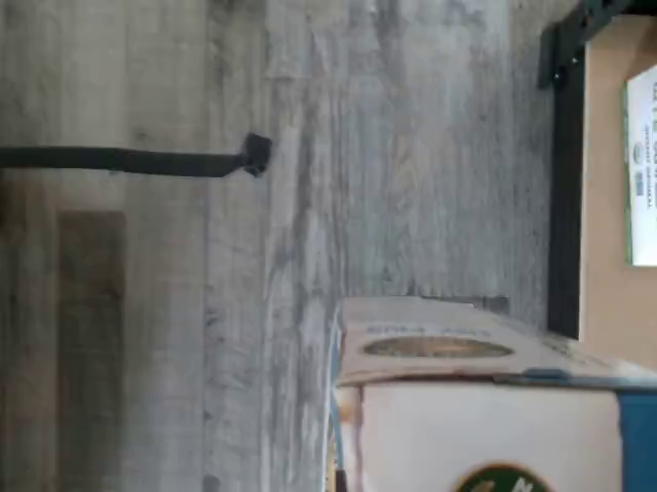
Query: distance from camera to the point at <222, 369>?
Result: 50.4 cm
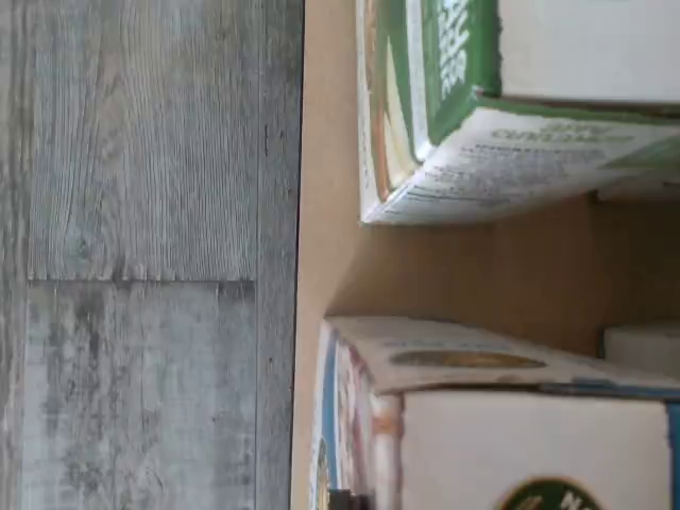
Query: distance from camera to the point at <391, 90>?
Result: 17.6 cm
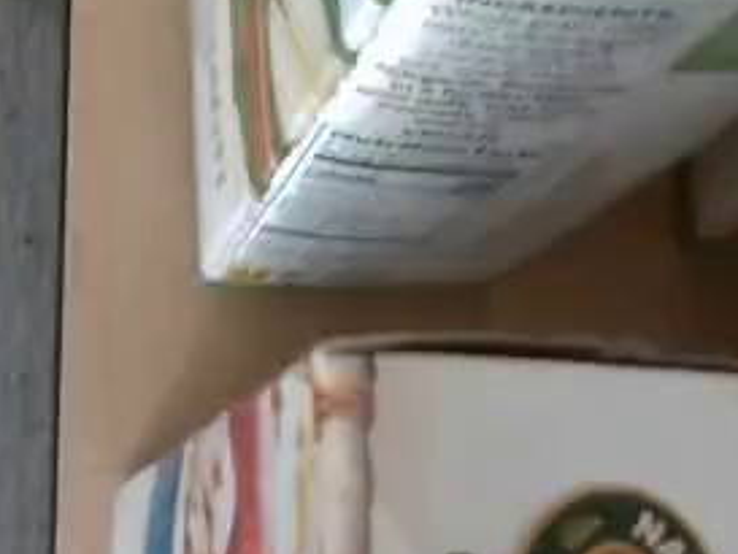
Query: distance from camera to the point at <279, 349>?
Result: 35.0 cm
